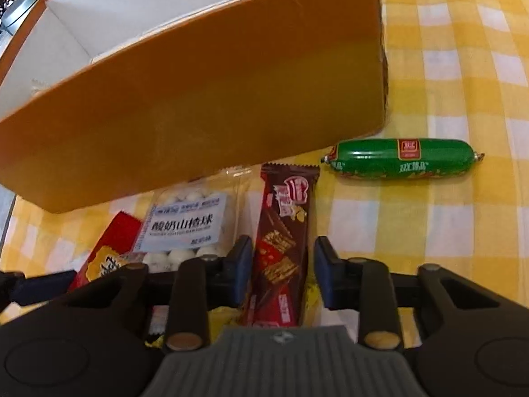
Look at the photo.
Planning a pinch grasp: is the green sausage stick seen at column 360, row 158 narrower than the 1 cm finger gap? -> Nope.
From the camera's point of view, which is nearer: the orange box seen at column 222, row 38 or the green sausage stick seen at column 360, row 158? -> orange box
